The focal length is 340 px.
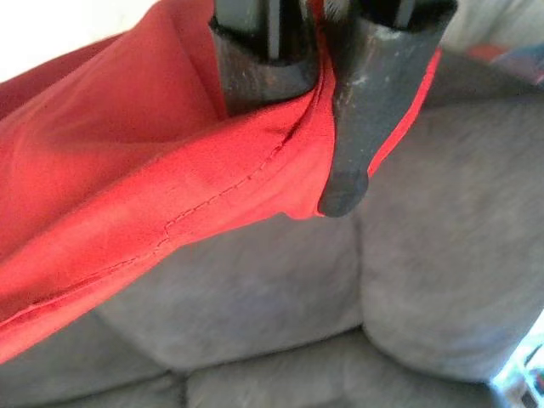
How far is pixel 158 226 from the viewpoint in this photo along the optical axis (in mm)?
64

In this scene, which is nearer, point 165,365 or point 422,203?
point 422,203

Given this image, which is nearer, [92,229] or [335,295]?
[92,229]

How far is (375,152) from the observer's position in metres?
0.065

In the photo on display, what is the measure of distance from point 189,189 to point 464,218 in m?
0.365

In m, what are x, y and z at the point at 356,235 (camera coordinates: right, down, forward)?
(0.127, 0.045, 0.520)

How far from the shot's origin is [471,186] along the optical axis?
1.081 ft

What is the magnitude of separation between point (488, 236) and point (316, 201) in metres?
0.364

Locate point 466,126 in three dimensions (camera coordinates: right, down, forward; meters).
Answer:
(0.182, -0.076, 0.316)

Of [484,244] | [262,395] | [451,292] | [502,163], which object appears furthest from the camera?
[262,395]

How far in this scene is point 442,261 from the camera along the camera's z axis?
407mm

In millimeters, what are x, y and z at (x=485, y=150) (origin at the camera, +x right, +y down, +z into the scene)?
(199, -53, 312)

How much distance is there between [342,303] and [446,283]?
24.6cm

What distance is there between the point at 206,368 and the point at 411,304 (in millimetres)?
530

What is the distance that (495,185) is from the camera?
0.323m

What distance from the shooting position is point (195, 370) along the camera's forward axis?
81.3cm

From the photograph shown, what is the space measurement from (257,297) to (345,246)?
0.170 metres

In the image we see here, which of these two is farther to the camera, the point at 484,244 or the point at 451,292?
the point at 451,292

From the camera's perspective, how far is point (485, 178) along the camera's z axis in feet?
1.055

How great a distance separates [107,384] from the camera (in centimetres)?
82.9

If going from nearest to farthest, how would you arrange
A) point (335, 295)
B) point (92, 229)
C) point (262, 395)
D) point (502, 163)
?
point (92, 229), point (502, 163), point (335, 295), point (262, 395)

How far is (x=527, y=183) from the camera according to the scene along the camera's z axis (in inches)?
12.45

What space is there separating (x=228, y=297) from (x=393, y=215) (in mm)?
305
